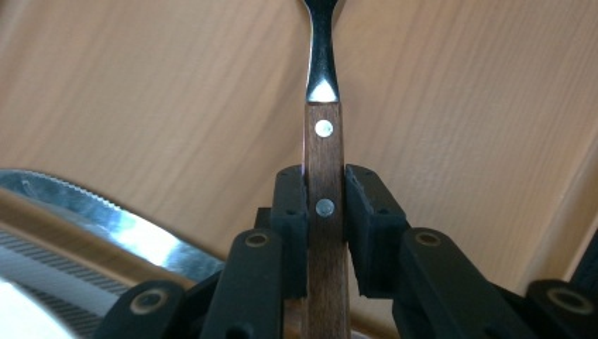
point (562, 247) range from camera: 142 mm.
point (360, 314) camera depth: 138 mm.
spatial distance point (562, 247) to point (212, 38): 185 mm.
distance from point (360, 314) to point (58, 206): 138 mm.
point (470, 254) range from camera: 144 mm.
